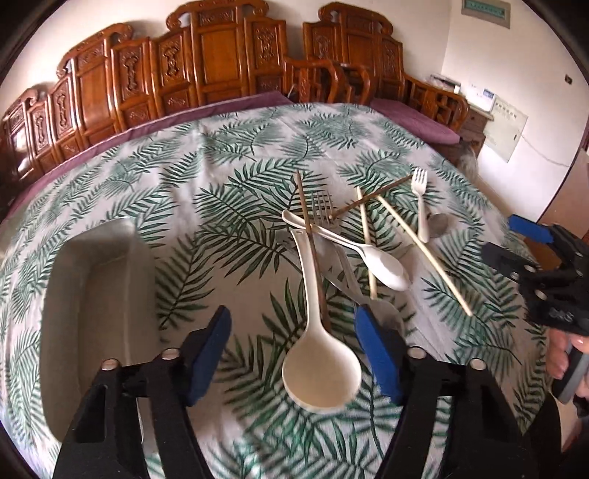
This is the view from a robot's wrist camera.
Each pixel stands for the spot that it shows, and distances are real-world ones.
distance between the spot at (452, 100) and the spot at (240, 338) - 1.443 m
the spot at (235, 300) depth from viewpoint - 0.190 m
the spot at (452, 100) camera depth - 0.814 m
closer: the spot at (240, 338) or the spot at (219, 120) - The spot at (240, 338)
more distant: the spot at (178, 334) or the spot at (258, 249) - The spot at (258, 249)
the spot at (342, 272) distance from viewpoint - 0.211 m
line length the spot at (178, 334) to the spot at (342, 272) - 0.159 m
